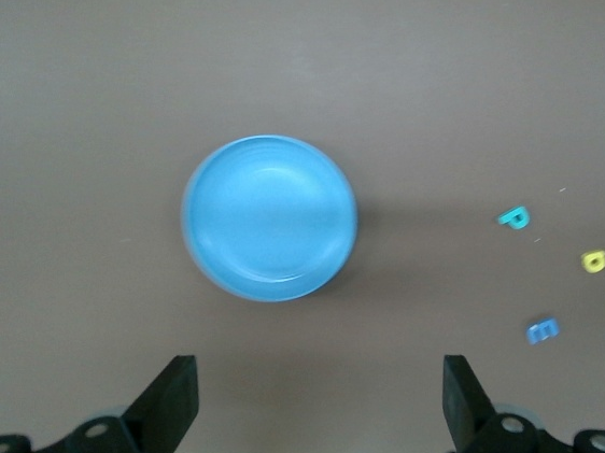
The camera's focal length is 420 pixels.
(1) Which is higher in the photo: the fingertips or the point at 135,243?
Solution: the point at 135,243
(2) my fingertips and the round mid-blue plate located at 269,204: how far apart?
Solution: roughly 35.2 centimeters
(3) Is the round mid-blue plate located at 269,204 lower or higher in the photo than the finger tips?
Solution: higher
